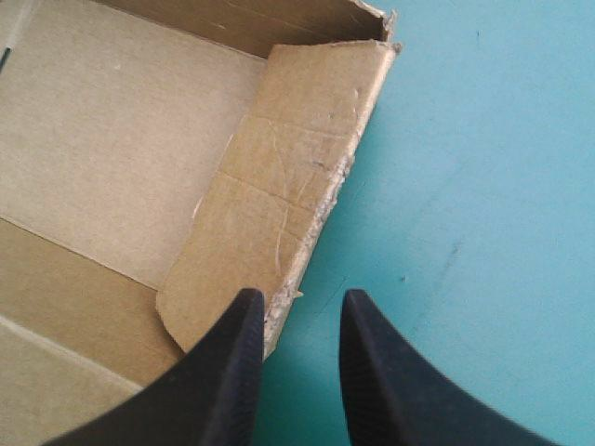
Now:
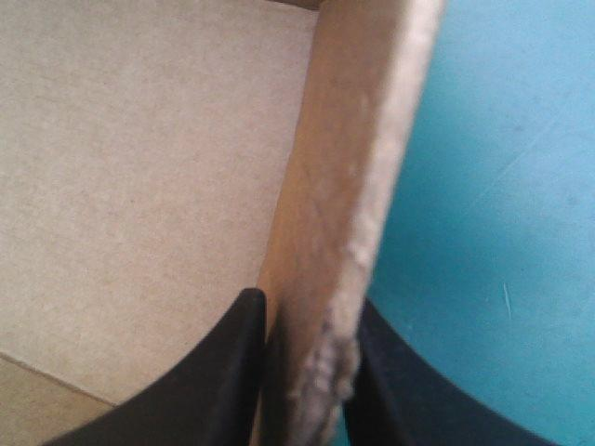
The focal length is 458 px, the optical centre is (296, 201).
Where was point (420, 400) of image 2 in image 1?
on the gripper
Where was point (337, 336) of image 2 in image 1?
moved
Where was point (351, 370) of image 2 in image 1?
on the gripper
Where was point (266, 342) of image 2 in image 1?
on the gripper
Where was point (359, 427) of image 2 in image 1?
on the gripper
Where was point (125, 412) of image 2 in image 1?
on the gripper
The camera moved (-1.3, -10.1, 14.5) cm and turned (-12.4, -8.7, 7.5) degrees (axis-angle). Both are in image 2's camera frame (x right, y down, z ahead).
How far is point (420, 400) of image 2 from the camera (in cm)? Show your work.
Match in image 1: it moves with the camera, so can't triangulate
Estimated depth ≈ 7.1 cm
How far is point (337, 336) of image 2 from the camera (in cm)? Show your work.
Match in image 1: it moved, so can't triangulate
Estimated depth ≈ 8.6 cm
